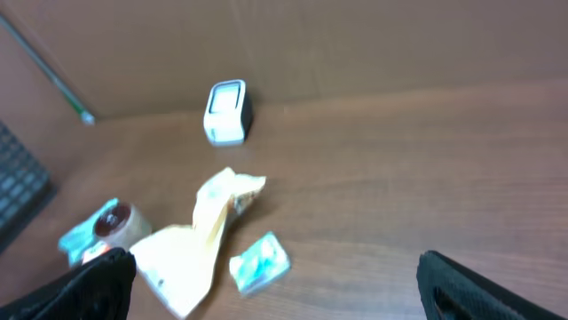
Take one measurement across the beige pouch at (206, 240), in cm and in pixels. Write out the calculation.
Real span ≈ 19.0 cm
Endpoints: (151, 288), (252, 200)
Apparent span = √((252 − 151)² + (288 − 200)²) = 134 px
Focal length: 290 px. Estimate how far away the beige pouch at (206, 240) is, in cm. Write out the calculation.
Distance from the camera = focal length × real span / apparent span = 290 × 19.0 / 134 = 41.1 cm
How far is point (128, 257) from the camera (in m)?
0.093
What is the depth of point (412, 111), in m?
0.562
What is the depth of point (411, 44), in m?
0.551
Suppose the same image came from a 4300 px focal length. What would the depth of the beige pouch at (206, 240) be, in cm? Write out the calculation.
Distance from the camera = focal length × real span / apparent span = 4300 × 19.0 / 134 = 609.7 cm
